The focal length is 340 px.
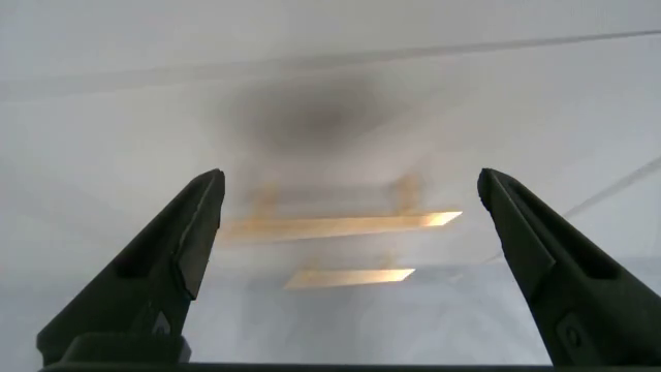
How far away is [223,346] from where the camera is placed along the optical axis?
0.639m

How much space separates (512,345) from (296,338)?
0.374 m

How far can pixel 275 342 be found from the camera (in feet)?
2.051

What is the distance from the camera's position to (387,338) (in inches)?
23.24

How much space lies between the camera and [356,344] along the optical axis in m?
0.598

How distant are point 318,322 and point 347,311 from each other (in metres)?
0.058

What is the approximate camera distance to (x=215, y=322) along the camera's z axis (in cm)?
66.2

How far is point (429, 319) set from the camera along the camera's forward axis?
0.593m

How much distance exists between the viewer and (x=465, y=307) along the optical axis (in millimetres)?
593

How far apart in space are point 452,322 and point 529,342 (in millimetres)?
125

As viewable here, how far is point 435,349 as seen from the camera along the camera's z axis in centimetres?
57.3

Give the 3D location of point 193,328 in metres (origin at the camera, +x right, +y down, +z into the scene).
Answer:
(-0.265, 0.276, 0.653)

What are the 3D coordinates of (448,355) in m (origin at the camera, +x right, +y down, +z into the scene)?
(0.203, 0.287, 0.567)

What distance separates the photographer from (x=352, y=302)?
631 millimetres

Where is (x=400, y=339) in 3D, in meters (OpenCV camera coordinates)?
(0.124, 0.268, 0.587)

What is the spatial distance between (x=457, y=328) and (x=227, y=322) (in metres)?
0.429
